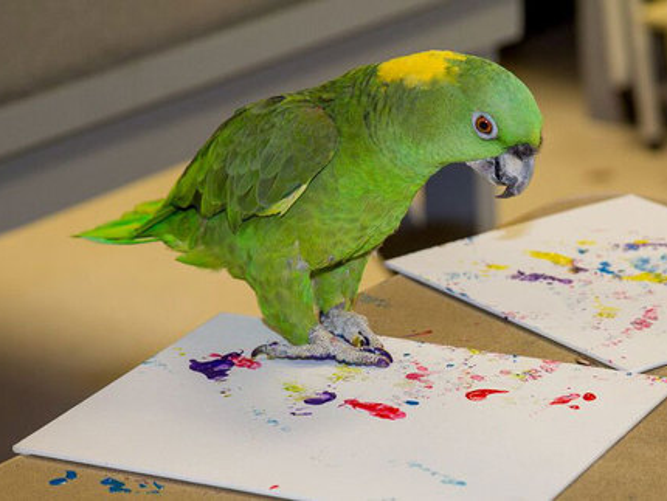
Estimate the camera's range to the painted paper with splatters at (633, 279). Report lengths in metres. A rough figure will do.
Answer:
1.5 meters
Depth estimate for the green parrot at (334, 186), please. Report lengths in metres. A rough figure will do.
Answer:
1.3 meters
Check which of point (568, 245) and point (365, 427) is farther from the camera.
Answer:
Point (568, 245)
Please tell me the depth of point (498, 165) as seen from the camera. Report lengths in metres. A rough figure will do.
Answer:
1.3 meters
